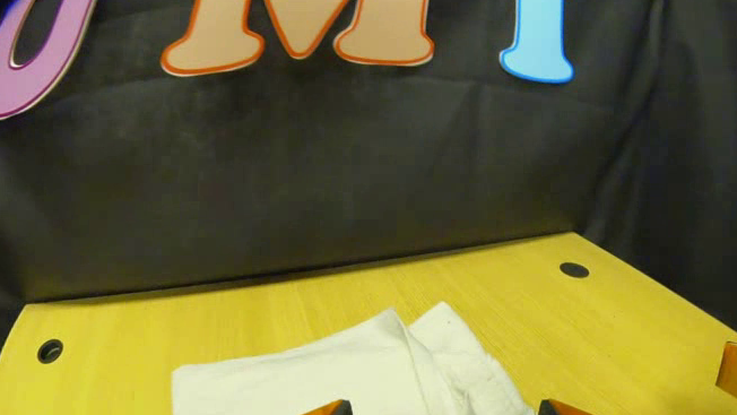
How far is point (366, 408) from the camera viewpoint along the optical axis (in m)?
0.246

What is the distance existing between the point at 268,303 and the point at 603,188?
684mm

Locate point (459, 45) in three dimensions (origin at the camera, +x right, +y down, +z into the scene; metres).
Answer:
(0.110, -0.256, 0.443)

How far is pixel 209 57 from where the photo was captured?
35.5 centimetres

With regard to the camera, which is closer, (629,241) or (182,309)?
(182,309)

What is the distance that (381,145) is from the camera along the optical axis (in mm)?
475

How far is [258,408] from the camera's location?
260 millimetres

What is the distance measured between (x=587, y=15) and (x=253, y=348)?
76.8 centimetres

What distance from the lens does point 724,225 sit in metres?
0.453

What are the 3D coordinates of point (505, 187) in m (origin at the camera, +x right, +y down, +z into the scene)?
(0.222, -0.042, 0.561)

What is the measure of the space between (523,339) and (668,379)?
19.6 cm

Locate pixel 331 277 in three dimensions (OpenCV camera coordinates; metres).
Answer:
(-0.057, 0.117, 0.533)

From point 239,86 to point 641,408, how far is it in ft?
1.958

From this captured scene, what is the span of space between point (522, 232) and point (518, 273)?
11.6 cm

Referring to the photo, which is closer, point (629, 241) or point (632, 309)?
point (632, 309)

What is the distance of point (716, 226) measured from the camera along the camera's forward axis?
1.541 feet

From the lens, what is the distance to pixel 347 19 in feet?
1.273

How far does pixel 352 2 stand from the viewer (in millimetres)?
377

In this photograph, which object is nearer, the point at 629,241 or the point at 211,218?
the point at 211,218

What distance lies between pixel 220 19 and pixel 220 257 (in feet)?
1.134

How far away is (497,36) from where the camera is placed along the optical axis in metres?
0.451
